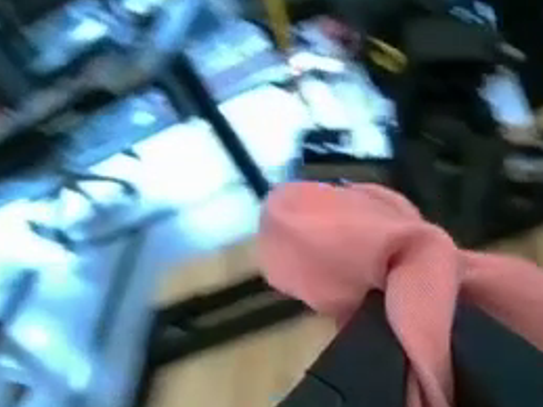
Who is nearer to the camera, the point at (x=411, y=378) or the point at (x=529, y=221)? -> The point at (x=411, y=378)
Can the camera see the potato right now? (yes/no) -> No
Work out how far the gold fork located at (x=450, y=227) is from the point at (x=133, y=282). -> Gold fork not found
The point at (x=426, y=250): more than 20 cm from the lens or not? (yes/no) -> No
